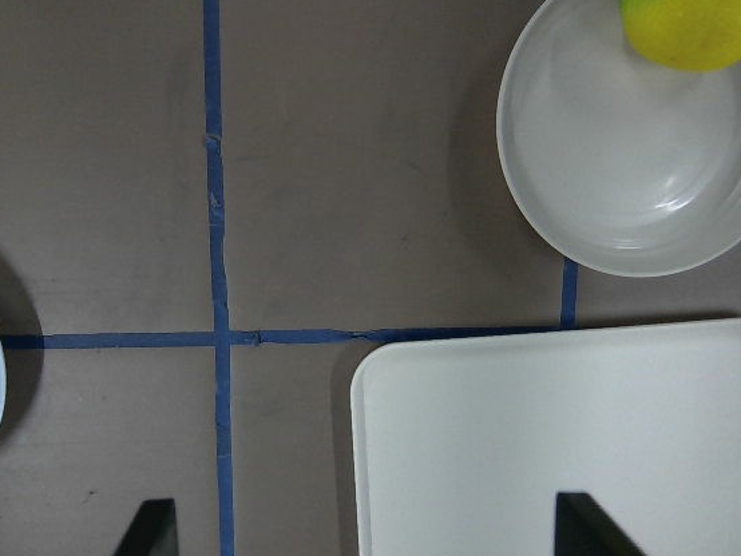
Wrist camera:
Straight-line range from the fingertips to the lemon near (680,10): 13.4 inches.
